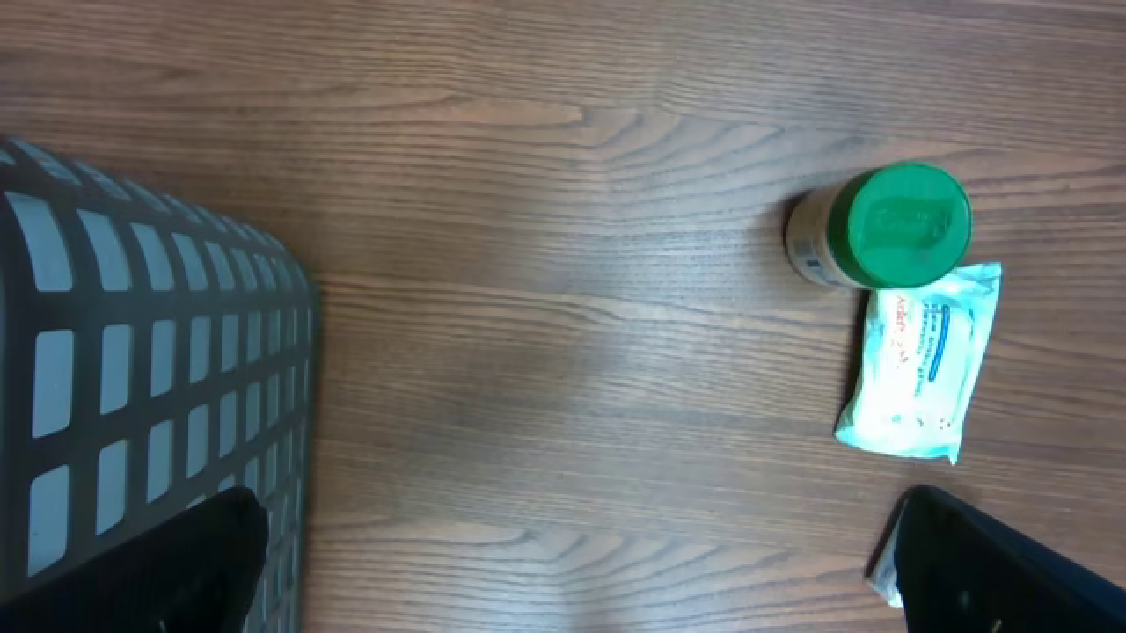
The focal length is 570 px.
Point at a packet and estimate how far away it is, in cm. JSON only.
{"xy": [928, 324], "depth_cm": 35.3}
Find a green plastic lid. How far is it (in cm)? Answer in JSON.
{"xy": [901, 218], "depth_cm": 29.2}
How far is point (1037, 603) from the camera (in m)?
0.066
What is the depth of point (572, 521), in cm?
39.1
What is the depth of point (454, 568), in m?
0.393
